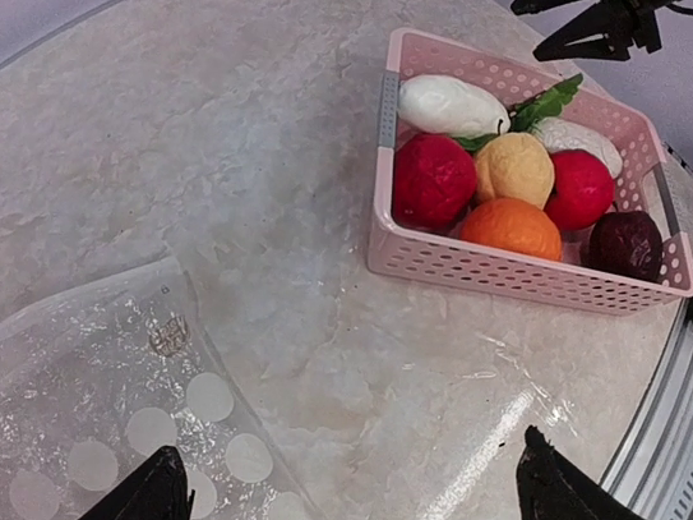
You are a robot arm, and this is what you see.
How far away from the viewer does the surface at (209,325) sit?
30.9 centimeters

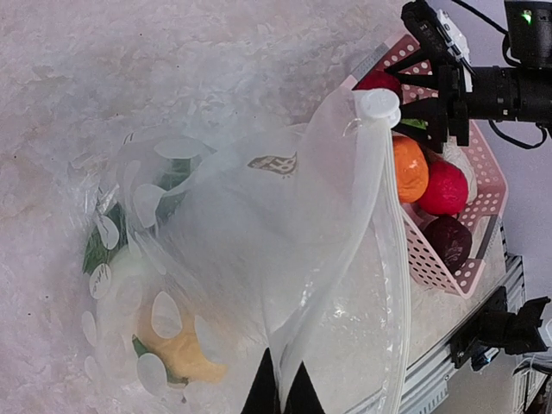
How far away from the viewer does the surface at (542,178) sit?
44.8 centimeters

